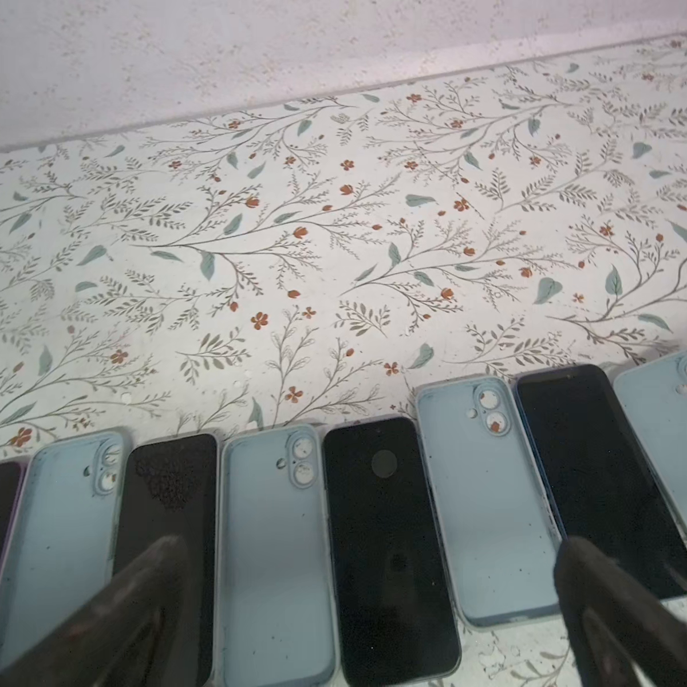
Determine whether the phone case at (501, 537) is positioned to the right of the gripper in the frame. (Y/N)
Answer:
Y
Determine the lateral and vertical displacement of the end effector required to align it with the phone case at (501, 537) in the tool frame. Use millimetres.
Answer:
right by 90 mm, down by 140 mm
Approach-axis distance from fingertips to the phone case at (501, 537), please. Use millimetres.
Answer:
roughly 114 mm
